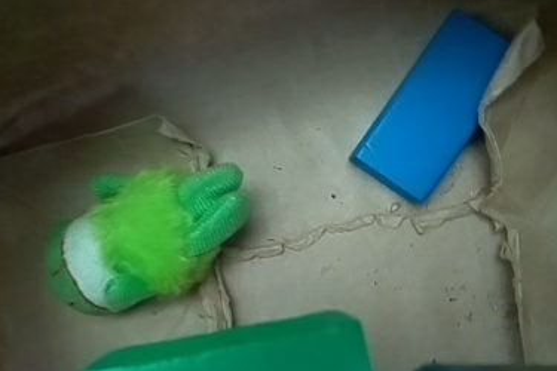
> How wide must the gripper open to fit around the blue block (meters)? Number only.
0.032
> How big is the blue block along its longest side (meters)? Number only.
0.072
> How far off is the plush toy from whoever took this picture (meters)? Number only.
0.165
